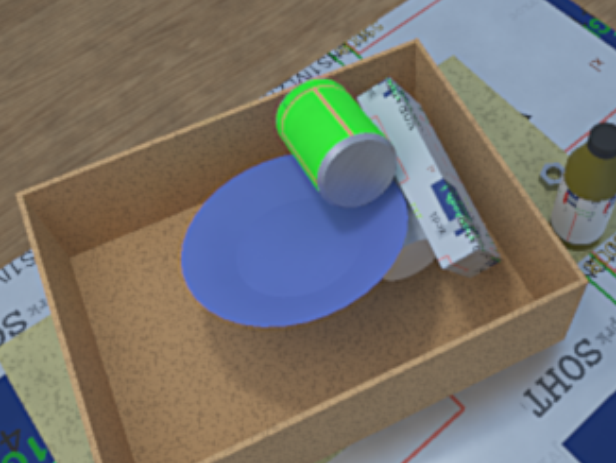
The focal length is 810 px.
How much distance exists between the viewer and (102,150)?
1.90m

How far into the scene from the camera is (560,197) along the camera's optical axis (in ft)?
2.43

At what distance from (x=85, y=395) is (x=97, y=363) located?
10.0 centimetres

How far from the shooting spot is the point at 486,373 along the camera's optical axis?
71.8 cm

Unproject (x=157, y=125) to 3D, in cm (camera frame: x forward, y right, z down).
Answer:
(191.6, -34.7, -24.7)

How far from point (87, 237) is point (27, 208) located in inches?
3.76

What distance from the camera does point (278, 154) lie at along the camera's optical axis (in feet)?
2.75

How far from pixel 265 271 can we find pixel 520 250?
0.24 meters

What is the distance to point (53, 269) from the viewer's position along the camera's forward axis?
0.74m

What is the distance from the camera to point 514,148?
2.795ft

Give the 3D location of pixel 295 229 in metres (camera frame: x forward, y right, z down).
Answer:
(0.736, -0.010, -0.002)

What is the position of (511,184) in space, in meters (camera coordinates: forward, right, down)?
(0.697, 0.178, -0.041)

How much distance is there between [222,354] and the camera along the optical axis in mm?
768

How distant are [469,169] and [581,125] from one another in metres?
0.17

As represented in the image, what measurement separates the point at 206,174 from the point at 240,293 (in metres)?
0.17

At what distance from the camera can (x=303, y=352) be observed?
76.0 centimetres

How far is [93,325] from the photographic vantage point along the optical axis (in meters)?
0.80
